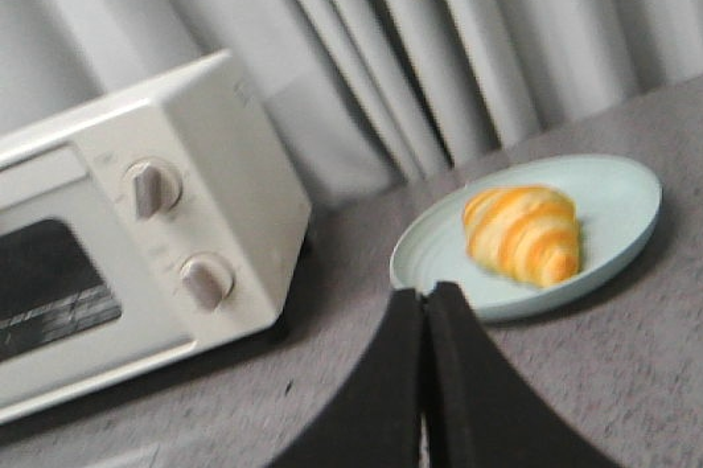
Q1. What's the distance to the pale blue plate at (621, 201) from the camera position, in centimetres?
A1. 48.0 cm, roughly.

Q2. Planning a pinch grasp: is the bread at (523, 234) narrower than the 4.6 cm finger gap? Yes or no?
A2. no

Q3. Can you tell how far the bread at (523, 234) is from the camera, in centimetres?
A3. Somewhere near 42.8 cm.

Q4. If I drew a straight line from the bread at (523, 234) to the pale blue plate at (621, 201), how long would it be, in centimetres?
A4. Around 9.8 cm.

